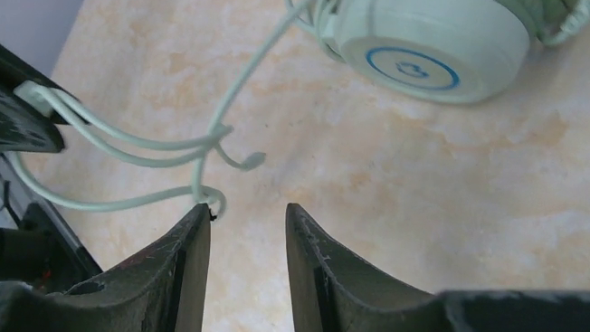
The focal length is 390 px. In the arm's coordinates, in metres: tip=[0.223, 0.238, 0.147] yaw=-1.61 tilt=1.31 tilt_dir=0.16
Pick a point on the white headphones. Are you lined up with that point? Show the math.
White headphones: pixel (432, 21)
Going straight down, the gripper lands at: (379, 251)
Gap right in the image ≈ 0.070 m
Gap up in the image ≈ 0.083 m
Image right, in the arm's axes = (cos(yaw), sin(yaw)) = (cos(-1.61), sin(-1.61)) = (-0.039, -0.999)
Image up, in the arm's axes = (-sin(yaw), cos(yaw)) = (0.999, -0.039)
Move = gap right × image right + gap up × image up = 0.070 × (-0.039, -0.999) + 0.083 × (0.999, -0.039) = (0.080, -0.073) m
Goal = tip + move = (0.223, 0.238) + (0.080, -0.073) = (0.303, 0.165) m
Distance to move = √(0.080² + (-0.073)²) = 0.108 m
Lined up (within 0.02 m)? 0.108 ≥ 0.02, so no
